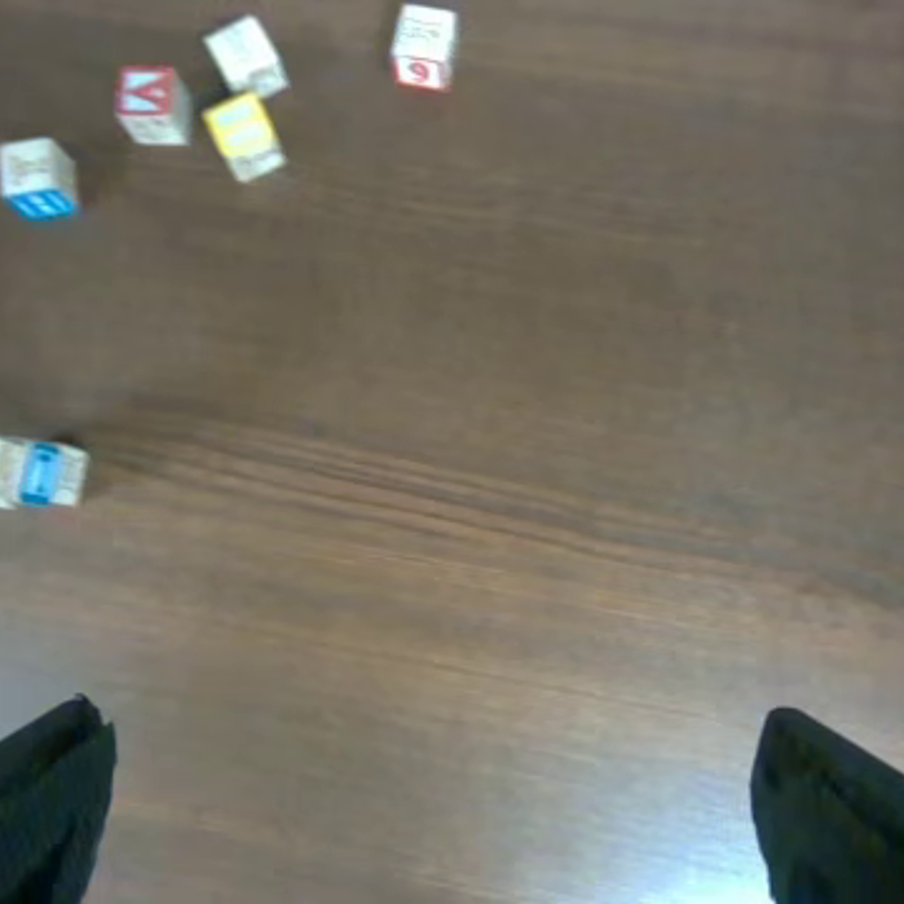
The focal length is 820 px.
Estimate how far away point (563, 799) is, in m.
0.414
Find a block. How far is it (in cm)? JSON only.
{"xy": [151, 96], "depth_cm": 44.9}
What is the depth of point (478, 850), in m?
0.412
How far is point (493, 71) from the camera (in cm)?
47.8
